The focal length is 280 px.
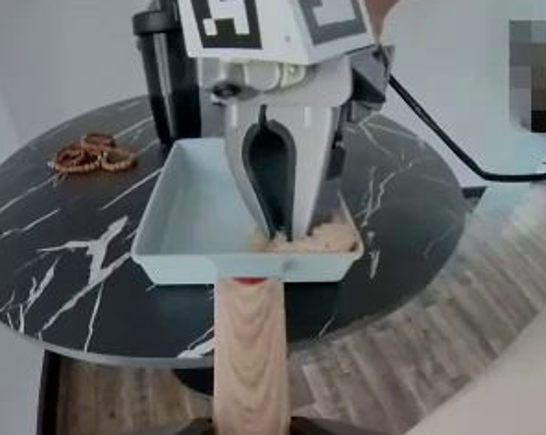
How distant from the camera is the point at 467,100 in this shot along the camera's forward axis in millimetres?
1270

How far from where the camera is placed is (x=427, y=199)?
1.073ft

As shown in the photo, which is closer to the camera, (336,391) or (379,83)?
(379,83)

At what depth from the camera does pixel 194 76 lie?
0.37 meters

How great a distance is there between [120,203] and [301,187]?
0.21m

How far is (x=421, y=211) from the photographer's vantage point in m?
0.31

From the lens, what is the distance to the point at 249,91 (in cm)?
18.2

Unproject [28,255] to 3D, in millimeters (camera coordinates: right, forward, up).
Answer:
(-239, 215, -26)

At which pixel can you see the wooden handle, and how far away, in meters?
(253, 421), 0.082 meters

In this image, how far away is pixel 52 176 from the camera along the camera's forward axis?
346 mm

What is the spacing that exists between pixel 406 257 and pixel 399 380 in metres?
0.77

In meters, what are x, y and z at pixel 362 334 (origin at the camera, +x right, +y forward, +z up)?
(0.323, 0.901, -0.401)

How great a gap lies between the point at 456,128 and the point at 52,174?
167.4cm

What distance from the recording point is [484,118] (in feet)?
4.48

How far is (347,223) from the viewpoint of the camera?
0.20 metres

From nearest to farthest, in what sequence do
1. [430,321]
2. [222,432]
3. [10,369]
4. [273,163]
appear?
[222,432] < [273,163] < [10,369] < [430,321]

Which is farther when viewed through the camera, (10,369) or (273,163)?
(10,369)
